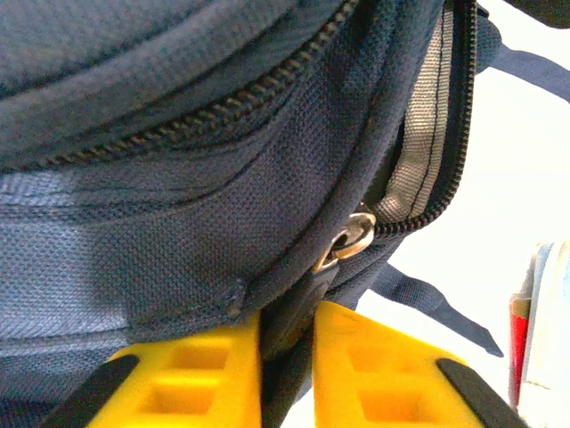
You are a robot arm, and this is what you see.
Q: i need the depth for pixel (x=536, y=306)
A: 26.8 centimetres
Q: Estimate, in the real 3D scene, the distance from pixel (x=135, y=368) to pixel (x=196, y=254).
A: 2.2 centimetres
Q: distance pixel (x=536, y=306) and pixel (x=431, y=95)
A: 26.4 centimetres
